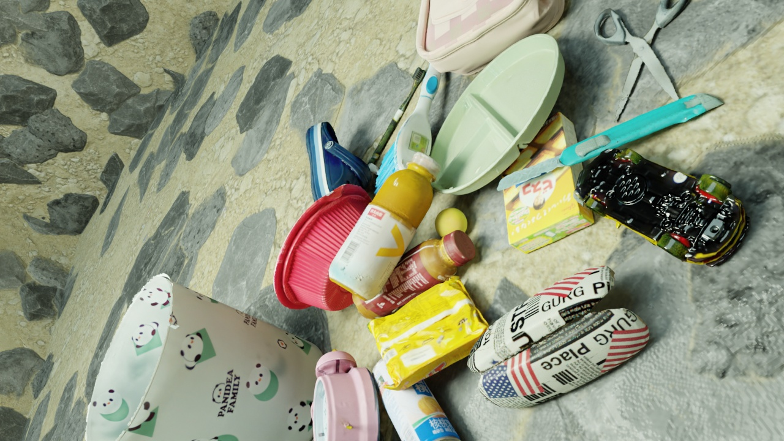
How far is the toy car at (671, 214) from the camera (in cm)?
50.1
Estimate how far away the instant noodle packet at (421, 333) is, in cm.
62.3
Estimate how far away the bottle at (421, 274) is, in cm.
70.2
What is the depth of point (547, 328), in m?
0.470
